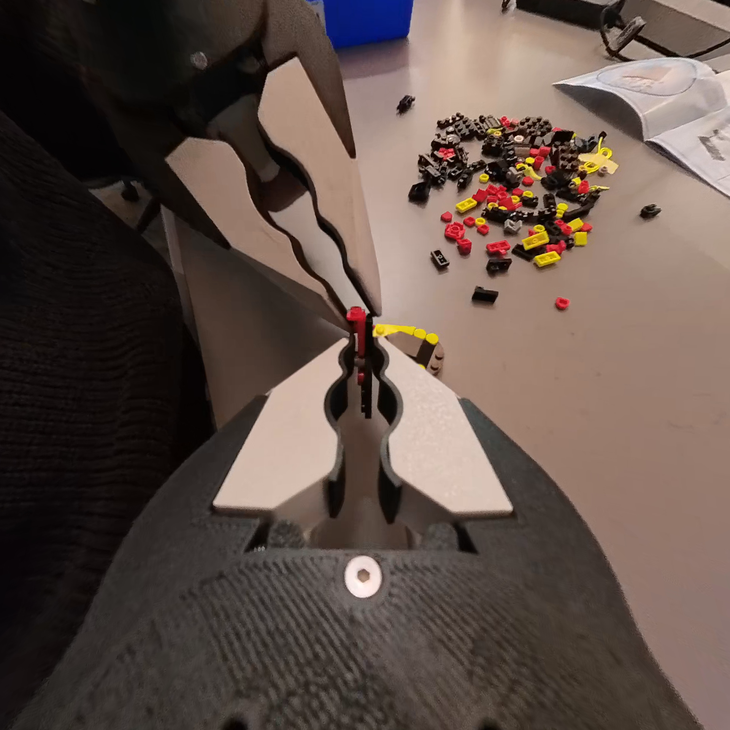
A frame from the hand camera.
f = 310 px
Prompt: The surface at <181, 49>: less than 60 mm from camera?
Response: no

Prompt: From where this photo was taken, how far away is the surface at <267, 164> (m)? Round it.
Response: around 0.16 m

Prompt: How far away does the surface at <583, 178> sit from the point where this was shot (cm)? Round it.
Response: around 27 cm

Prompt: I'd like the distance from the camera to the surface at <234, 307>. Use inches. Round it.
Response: around 9 in

